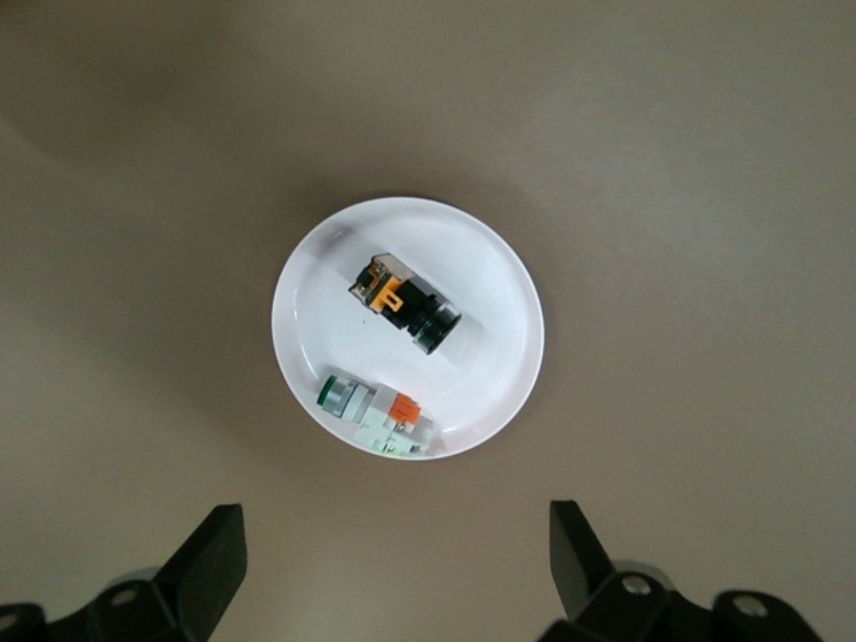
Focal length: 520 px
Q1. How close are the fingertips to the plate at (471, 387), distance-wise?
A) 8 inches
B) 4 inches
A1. A) 8 inches

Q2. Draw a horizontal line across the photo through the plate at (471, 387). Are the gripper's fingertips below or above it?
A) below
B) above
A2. A) below

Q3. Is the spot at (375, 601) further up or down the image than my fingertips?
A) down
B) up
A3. A) down

